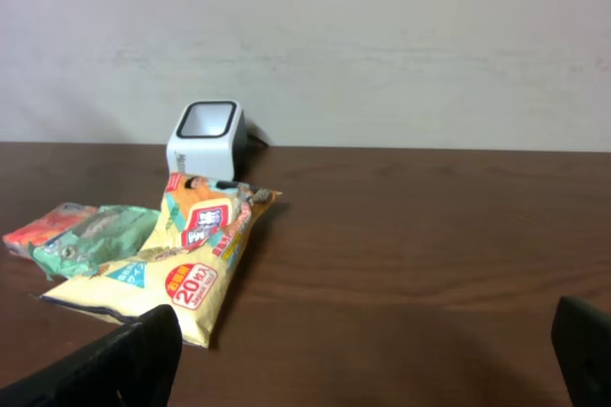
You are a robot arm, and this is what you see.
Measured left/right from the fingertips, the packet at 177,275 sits 14.5 cm to the left.
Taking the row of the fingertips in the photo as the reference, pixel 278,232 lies above it.
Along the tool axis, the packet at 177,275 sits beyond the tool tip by 16.6 cm.
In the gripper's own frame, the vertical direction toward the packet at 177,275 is down.
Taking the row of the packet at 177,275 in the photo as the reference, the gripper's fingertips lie below it.
